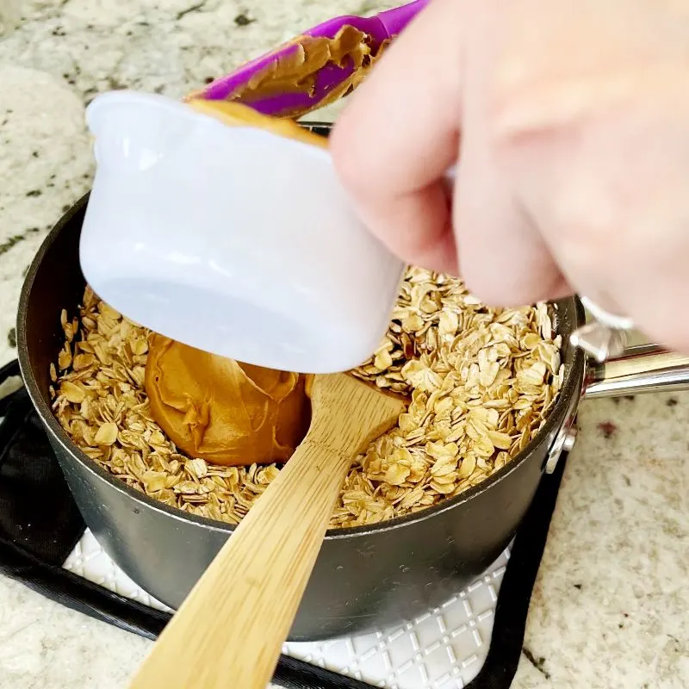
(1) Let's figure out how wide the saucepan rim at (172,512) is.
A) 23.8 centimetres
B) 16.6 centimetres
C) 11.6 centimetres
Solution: B)
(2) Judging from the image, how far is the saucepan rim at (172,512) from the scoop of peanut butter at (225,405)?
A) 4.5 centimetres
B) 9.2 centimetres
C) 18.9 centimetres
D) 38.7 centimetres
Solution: B)
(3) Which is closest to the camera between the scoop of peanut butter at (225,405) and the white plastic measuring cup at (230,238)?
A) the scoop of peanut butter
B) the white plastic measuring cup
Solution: B)
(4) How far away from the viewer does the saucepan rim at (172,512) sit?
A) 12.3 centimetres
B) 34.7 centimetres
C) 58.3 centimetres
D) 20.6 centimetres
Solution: B)
